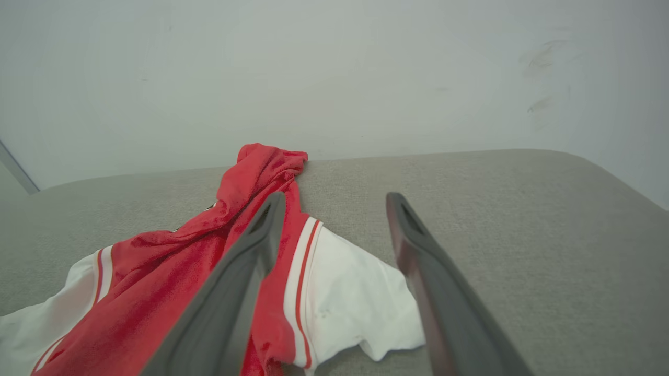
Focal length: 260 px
- How far are the surface at 347,37 and the surface at 435,346 from each other? Report lengths in mm.
= 541
- What distance separates the surface at 139,95 from the surface at 103,119? Report lengths in mm.
= 144
- Quick one: depth of the surface at 174,18? Report lengths in mm.
= 502
